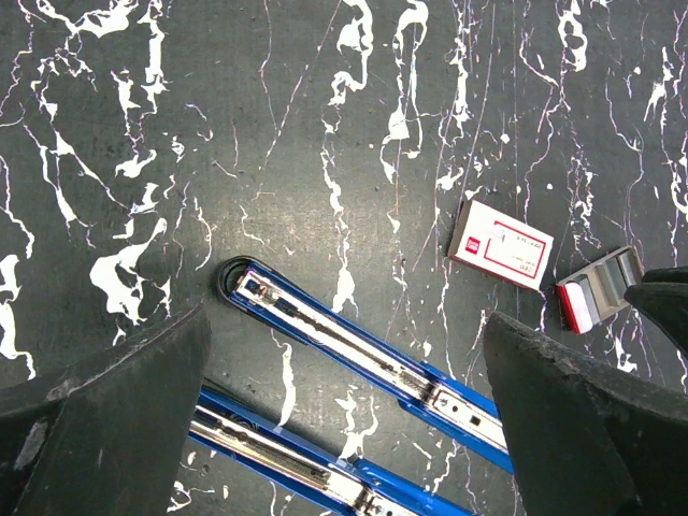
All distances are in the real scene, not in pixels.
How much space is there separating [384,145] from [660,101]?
9.48 inches

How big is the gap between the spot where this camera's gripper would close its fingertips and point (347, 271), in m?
0.137

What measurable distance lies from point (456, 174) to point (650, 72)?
0.642ft

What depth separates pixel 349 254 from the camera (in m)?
0.286

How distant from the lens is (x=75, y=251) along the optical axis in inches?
9.58

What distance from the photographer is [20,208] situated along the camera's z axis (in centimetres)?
23.6

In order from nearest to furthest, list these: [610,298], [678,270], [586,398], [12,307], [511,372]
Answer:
[586,398] < [511,372] < [12,307] < [678,270] < [610,298]

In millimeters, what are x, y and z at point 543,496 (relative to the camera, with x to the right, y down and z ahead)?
(44, 53, 101)

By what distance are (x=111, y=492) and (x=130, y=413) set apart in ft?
0.050

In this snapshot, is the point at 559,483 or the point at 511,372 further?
the point at 511,372

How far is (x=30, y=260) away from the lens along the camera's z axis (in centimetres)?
23.7

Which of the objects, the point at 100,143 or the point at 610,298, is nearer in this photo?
the point at 100,143

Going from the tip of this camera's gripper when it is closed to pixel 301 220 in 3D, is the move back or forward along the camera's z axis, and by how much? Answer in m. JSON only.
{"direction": "forward", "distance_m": 0.129}

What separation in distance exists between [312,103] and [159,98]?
86mm

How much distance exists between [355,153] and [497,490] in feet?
0.812

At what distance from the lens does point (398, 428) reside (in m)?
0.294

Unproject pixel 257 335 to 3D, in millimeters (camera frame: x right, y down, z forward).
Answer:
(-50, 45, 270)

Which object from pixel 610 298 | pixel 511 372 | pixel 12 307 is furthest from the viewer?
pixel 610 298

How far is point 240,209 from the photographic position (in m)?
0.268

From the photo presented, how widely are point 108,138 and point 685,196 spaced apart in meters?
0.419

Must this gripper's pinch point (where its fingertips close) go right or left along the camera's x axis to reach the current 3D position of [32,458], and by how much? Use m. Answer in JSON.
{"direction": "left", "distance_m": 0.046}

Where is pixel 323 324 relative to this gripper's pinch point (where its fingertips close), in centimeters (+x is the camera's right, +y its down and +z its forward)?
(-1.1, 1.7, 10.5)

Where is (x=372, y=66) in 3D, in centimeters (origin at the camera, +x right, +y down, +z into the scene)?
(1.8, -12.0, 29.2)

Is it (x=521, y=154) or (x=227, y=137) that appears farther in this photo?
(x=521, y=154)

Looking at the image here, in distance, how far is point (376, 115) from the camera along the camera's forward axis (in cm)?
29.2

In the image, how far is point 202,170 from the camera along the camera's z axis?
10.31 inches

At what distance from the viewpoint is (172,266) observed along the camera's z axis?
257 mm
